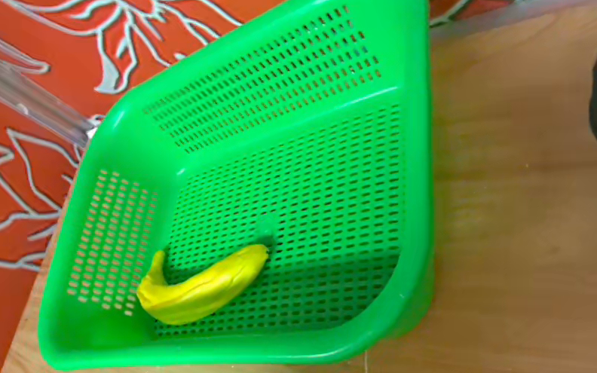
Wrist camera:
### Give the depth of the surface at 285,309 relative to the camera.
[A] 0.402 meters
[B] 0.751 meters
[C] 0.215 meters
[A] 0.402 meters

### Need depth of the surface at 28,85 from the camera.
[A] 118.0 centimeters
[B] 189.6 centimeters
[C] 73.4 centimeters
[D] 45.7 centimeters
[C] 73.4 centimeters

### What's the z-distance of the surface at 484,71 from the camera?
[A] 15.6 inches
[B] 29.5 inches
[A] 15.6 inches

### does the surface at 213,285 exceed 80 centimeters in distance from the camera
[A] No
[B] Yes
[A] No

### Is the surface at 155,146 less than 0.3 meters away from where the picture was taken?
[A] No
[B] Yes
[A] No

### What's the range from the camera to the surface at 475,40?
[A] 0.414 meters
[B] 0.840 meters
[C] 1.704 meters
[A] 0.414 meters

